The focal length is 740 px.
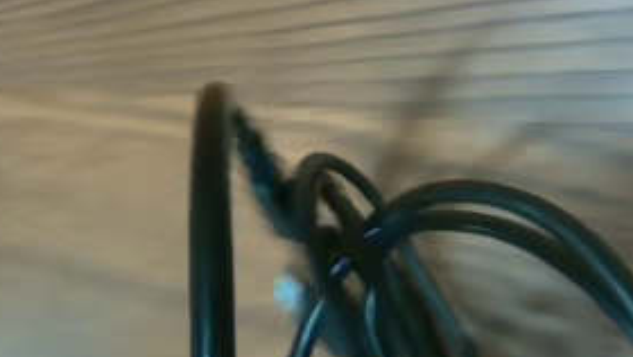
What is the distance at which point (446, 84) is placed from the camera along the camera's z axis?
22.1cm

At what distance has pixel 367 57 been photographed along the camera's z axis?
23.2 centimetres

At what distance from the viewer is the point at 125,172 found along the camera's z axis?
28.6cm

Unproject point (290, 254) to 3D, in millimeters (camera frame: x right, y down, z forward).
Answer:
(-9, 26, 253)

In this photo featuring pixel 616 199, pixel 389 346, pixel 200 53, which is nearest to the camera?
pixel 616 199

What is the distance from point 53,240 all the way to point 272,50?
5.41 inches

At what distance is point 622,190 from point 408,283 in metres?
0.064

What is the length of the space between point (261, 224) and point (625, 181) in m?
0.115

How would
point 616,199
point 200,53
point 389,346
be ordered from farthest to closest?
1. point 200,53
2. point 389,346
3. point 616,199

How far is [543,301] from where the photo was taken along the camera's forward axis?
0.215 m

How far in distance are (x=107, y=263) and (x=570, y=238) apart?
18.2 centimetres

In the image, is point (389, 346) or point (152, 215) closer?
point (389, 346)

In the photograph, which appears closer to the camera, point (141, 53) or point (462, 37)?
point (462, 37)

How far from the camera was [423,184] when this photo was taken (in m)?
0.228

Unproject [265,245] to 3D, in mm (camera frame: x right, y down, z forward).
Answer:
(-18, 24, 258)

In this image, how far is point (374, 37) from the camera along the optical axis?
0.230 m

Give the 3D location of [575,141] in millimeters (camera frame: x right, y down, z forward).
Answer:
(68, -9, 207)

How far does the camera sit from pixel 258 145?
24.6 centimetres

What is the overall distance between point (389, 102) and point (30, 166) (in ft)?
0.555

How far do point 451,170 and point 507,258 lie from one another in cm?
3.0

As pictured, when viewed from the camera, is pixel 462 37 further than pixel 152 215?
No

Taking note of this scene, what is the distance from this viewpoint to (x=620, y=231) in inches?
8.01

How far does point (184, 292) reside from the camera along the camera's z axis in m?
0.279
